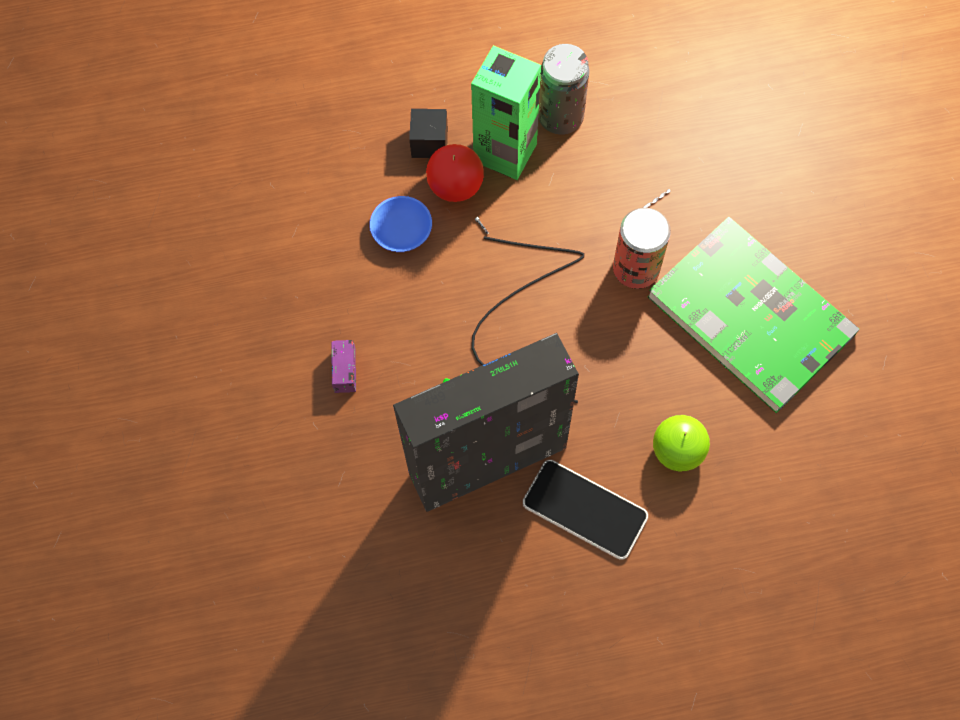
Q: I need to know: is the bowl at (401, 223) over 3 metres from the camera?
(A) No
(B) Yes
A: (A)
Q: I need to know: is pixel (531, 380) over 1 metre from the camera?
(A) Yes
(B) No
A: (A)
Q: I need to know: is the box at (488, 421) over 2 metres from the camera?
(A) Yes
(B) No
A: (B)
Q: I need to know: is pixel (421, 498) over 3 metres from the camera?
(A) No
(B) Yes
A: (A)
